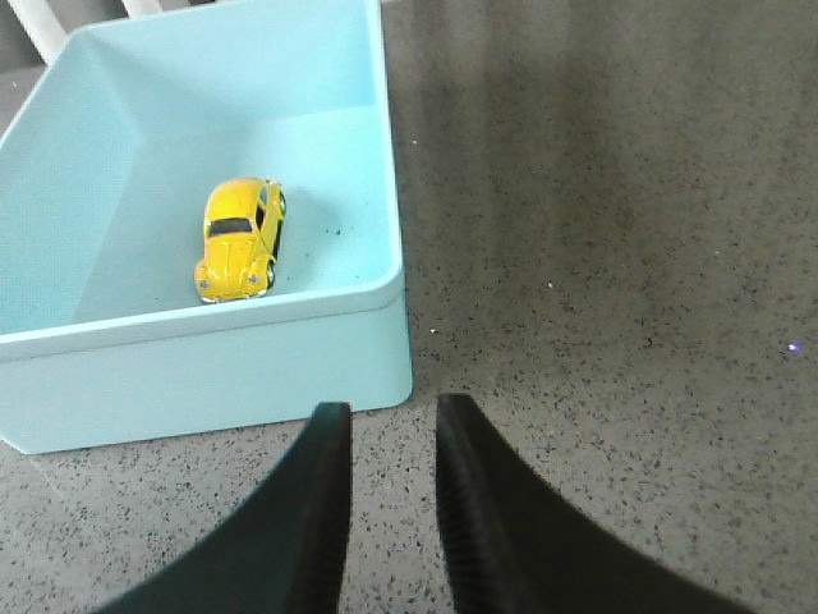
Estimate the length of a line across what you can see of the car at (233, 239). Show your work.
True size ≈ 4.7 cm
Endpoints: (203, 235), (277, 247)
Apparent size = √((277 − 203)² + (247 − 235)²) = 75 px
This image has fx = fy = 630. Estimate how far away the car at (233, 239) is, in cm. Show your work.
Depth = focal length × true size ÷ apparent size = 630 × 4.7 ÷ 75 = 39.5 cm
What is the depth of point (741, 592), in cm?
24.9
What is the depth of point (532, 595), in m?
0.061
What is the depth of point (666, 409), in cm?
30.8
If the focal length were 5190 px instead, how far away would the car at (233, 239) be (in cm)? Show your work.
Depth = focal length × true size ÷ apparent size = 5190 × 4.7 ÷ 75 = 325.2 cm
